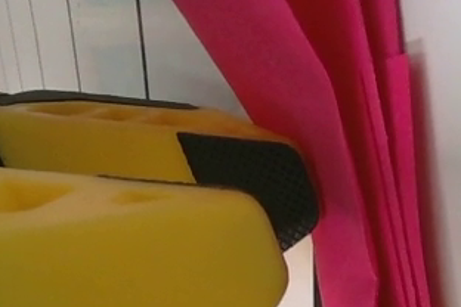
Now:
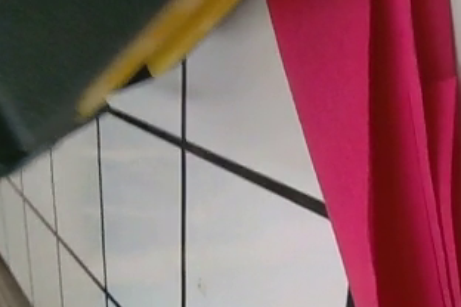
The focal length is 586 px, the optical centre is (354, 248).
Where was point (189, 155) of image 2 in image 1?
hidden
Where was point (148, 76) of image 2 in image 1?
hidden
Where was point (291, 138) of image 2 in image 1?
hidden
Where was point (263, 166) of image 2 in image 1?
hidden
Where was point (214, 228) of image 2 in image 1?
out of view
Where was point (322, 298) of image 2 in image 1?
out of view
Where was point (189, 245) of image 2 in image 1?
out of view
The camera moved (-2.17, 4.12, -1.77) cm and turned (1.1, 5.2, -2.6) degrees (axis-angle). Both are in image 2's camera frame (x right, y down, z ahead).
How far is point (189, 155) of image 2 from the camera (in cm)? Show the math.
Same point in image 1: hidden, so can't triangulate
Depth by eye ≈ 20.8 cm
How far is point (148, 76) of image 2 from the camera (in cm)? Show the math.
Same point in image 1: hidden, so can't triangulate
Depth by eye ≈ 14.8 cm
